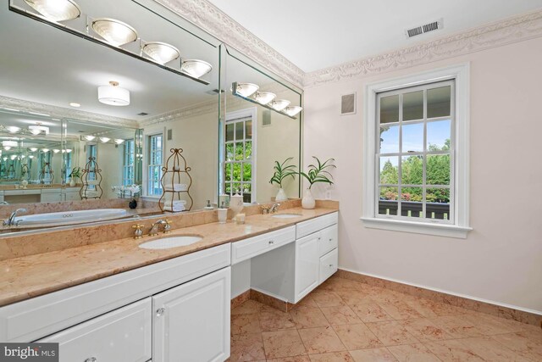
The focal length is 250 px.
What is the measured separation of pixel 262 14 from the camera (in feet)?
6.89

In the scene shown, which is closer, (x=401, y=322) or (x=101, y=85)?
(x=101, y=85)

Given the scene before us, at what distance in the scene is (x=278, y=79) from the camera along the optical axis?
2916 mm

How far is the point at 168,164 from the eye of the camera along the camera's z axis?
1.86m

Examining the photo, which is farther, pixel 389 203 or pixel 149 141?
pixel 389 203

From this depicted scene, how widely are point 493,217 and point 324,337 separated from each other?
184 centimetres

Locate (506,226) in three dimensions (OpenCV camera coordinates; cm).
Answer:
(207, 40, 219)

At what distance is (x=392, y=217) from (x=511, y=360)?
1410 millimetres

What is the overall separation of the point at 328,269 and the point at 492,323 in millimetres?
1423

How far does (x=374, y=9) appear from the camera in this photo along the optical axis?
80.4 inches

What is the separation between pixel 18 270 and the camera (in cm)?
99

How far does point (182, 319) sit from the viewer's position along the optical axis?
1255 millimetres

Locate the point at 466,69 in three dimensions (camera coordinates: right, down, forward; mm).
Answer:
(1830, -1040, 2330)

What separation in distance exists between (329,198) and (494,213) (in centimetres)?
155

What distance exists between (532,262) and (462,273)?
503 millimetres

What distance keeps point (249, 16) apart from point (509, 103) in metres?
2.38

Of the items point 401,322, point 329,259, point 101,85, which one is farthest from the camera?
point 329,259

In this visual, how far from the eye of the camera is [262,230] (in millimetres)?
1833

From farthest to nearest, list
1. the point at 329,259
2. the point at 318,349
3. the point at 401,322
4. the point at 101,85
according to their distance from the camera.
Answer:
1. the point at 329,259
2. the point at 401,322
3. the point at 318,349
4. the point at 101,85

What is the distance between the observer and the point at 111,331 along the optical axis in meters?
0.98

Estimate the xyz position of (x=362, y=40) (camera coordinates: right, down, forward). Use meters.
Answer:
(0.92, -1.41, 2.49)

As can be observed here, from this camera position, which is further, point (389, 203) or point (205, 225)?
point (389, 203)

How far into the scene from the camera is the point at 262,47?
2551 mm
